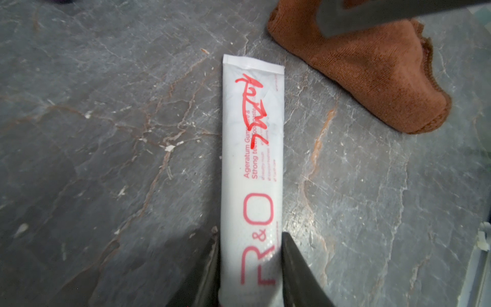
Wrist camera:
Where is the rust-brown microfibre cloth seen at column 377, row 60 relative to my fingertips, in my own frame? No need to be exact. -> Right 4 inches, then up 3 inches, then forward 3 inches.
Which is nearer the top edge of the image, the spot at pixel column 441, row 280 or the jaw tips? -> The jaw tips.
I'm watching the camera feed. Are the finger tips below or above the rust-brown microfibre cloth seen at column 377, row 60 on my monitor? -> Below.
